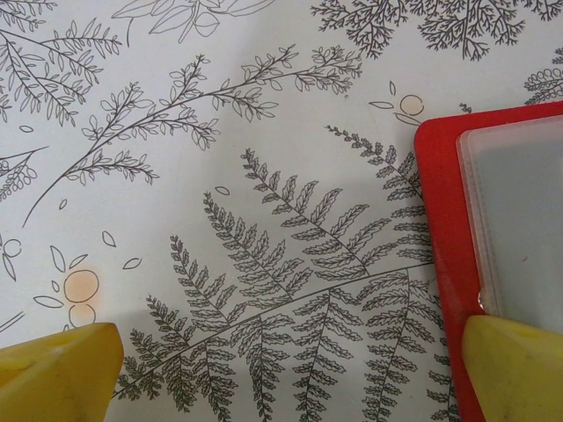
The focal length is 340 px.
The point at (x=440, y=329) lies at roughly 101 mm from the camera.
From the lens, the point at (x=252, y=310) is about 108 mm away.
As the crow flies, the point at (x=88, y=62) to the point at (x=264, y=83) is 68 mm.
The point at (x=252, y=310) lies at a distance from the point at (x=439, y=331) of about 57 mm.
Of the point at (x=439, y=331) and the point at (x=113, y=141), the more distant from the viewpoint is the point at (x=113, y=141).
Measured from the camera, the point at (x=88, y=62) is 127 mm away.
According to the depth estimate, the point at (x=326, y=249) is 108 mm from the camera.
